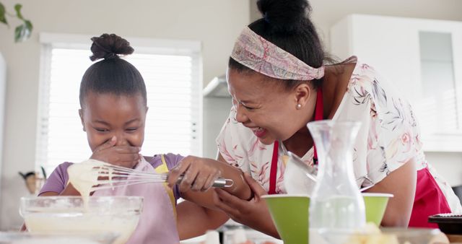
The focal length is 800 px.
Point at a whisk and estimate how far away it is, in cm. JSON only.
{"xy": [128, 176], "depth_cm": 149.1}
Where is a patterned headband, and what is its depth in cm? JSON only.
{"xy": [271, 58], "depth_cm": 167.5}
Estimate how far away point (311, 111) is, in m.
1.774
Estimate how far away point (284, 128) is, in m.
1.730
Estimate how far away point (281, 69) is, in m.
1.680
